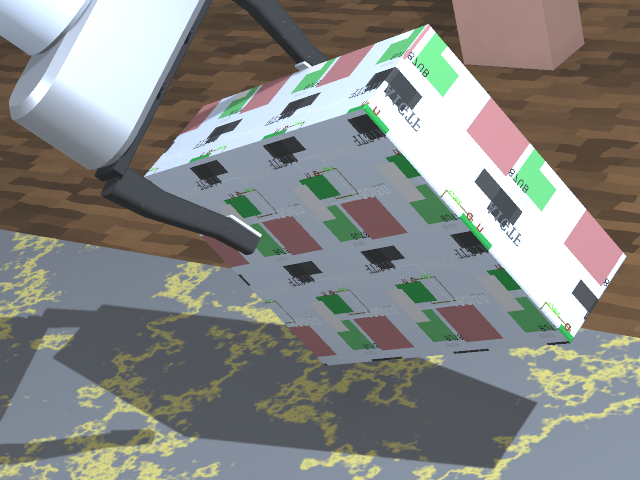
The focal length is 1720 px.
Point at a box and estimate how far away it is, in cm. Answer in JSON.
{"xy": [393, 208], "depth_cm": 85.3}
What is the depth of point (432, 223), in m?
0.843
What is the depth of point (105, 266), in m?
1.273
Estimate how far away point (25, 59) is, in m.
3.822
